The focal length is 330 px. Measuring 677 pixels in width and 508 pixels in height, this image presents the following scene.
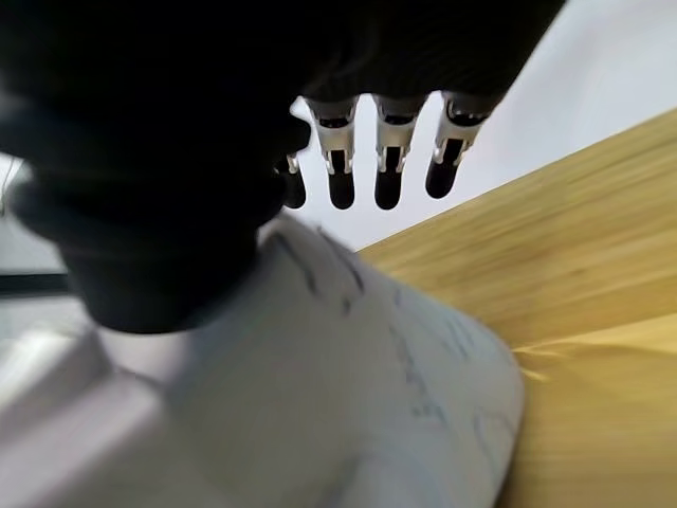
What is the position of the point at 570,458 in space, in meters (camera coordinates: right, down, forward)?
(0.072, 0.055, 0.096)

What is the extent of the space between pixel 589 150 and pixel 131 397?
189 millimetres

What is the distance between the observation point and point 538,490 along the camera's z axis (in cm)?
9.6

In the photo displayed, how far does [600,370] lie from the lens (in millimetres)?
117

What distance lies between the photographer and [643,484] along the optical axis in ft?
0.271

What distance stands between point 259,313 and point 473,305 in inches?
5.06

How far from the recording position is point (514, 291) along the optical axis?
0.156 metres

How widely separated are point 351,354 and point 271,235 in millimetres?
34

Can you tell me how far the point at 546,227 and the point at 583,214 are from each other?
1.5 cm

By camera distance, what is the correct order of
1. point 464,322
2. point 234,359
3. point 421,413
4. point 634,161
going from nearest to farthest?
point 234,359, point 421,413, point 464,322, point 634,161

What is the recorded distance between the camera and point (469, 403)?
0.095 m

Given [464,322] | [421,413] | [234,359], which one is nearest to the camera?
[234,359]

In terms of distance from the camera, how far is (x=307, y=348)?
7.3 centimetres

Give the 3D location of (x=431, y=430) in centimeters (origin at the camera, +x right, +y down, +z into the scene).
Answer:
(2.8, 4.1, 8.5)

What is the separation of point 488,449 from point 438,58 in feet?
0.328

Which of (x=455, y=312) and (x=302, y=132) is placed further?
(x=455, y=312)

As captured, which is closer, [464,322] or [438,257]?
[464,322]

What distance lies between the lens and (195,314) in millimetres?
65

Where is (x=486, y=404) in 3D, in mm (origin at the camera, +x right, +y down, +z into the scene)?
(48, 40, 98)

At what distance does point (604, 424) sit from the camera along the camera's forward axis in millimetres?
98

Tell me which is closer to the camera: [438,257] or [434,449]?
[434,449]

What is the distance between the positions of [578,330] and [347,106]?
13.3cm

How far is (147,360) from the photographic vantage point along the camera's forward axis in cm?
5.8
